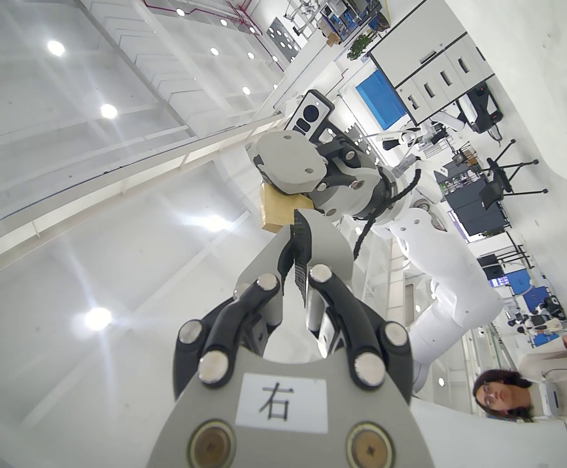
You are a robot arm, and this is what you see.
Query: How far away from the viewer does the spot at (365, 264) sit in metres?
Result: 5.34
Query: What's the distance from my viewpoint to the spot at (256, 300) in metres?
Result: 0.08
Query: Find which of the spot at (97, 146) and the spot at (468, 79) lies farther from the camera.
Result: spot at (97, 146)
